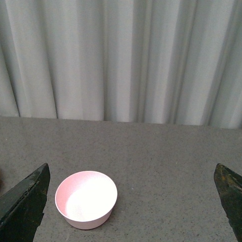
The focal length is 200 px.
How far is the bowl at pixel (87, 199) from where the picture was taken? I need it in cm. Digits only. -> 44.1
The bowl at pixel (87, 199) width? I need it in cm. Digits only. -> 11.8
